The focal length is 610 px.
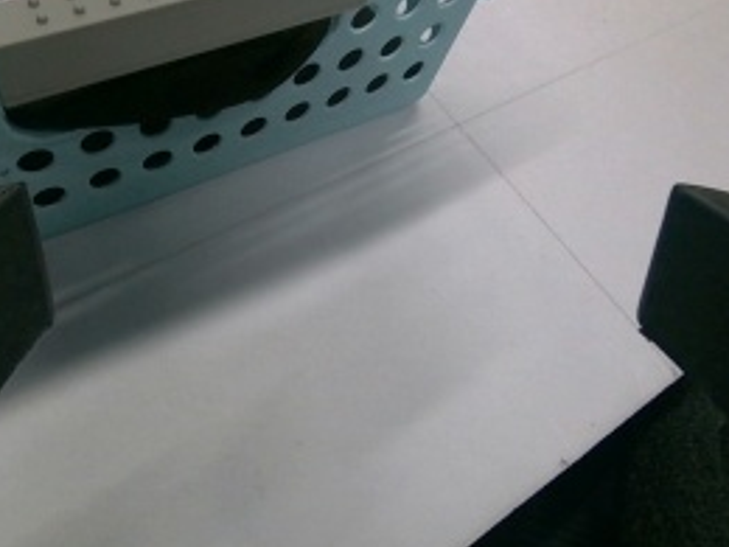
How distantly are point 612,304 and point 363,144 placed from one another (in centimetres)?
9.5

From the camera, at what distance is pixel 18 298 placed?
0.078 meters

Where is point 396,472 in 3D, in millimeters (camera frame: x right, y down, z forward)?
(8, 51, 160)

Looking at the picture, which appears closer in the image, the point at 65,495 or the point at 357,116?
the point at 65,495

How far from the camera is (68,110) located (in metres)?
0.122

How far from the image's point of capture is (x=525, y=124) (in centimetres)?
23.0

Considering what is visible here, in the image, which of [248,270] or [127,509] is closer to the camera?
[127,509]

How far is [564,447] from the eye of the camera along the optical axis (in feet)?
0.574

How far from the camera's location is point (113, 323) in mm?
159

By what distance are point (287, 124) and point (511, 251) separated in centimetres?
8.2

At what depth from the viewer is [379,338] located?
177mm

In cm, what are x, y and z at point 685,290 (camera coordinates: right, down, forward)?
(4.3, 0.2, 8.7)

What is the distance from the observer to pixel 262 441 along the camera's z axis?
0.155 metres

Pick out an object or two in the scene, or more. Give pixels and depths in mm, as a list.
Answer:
- grey handle (172, 9): 105 mm

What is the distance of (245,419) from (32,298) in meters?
0.085

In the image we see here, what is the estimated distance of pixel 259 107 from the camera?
0.167m

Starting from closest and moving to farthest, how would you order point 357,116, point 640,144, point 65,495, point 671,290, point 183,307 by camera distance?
point 671,290 → point 65,495 → point 183,307 → point 357,116 → point 640,144
